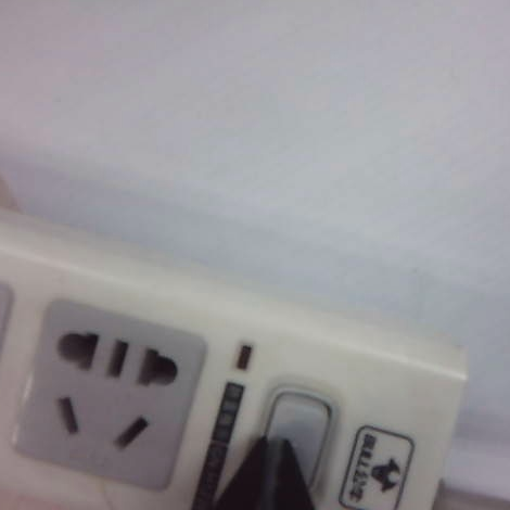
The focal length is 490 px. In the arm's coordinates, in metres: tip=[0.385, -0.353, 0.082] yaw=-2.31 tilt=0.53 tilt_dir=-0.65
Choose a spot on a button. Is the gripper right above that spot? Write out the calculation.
Button: pixel (295, 425)
Spot straight below the gripper: (279, 433)
Offset right in the image ≈ 0.003 m
Offset up in the image ≈ 0.001 m
Image right, in the arm's axes = (cos(yaw), sin(yaw)) = (cos(-2.31), sin(-2.31)) = (-0.674, -0.739)
Image up, in the arm's axes = (-sin(yaw), cos(yaw)) = (0.739, -0.674)
Move = offset right × image right + offset up × image up = 0.003 × (-0.674, -0.739) + 0.001 × (0.739, -0.674) = (-0.001, -0.003) m
Target = tip + move = (0.385, -0.353) + (-0.001, -0.003) = (0.384, -0.356) m
Length of the move = √((-0.001)² + (-0.003)²) = 0.003 m
Lined up (within 0.02 m)? 0.003 < 0.02, so yes
